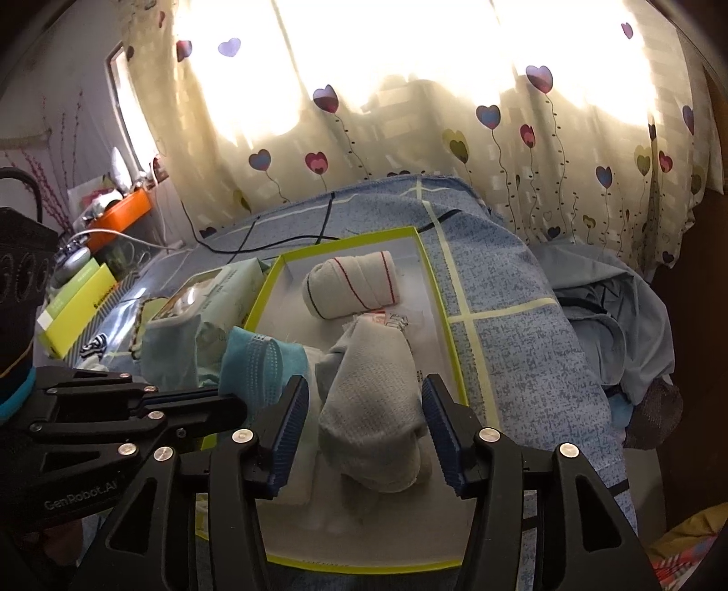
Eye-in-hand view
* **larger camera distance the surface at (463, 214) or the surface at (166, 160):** surface at (166, 160)
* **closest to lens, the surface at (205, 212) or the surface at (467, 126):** surface at (467, 126)
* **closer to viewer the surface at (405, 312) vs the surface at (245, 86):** surface at (405, 312)
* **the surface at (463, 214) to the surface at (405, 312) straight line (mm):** 149
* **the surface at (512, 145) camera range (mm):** 398
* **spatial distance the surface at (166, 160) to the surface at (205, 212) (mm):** 169
